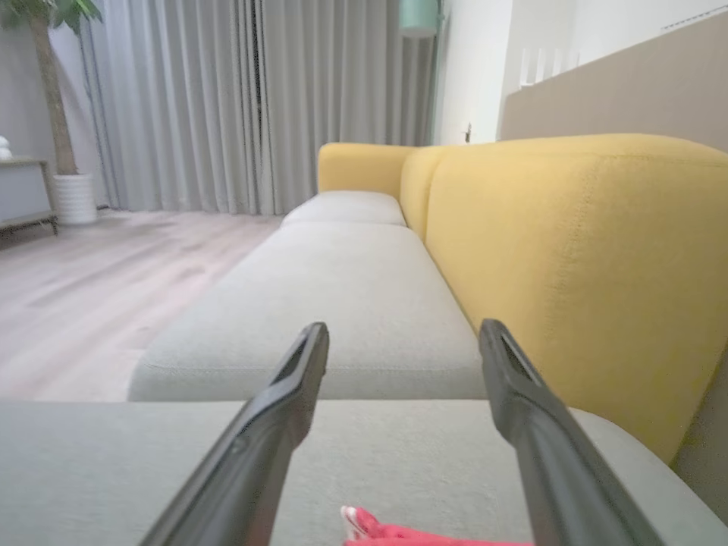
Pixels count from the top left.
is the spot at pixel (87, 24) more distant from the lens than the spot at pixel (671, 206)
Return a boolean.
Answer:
True
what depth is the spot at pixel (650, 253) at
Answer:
~43.2 centimetres.
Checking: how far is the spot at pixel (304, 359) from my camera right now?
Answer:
~9.6 centimetres.
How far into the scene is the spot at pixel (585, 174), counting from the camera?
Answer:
~45.9 centimetres.
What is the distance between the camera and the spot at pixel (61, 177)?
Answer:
~281.0 centimetres.
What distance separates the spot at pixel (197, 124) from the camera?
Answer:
~346.5 centimetres.
